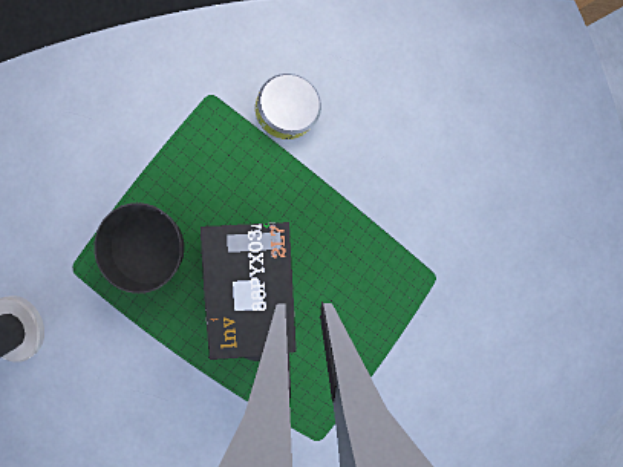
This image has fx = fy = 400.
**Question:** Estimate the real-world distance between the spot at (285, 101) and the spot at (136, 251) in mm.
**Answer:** 270

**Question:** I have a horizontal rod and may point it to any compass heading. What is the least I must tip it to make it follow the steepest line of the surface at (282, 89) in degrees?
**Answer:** 0

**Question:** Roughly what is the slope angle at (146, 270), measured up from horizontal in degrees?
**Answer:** 0

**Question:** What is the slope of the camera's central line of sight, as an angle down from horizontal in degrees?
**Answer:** 75

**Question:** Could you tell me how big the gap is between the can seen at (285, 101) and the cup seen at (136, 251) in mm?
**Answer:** 167

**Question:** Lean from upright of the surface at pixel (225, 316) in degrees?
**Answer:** 90

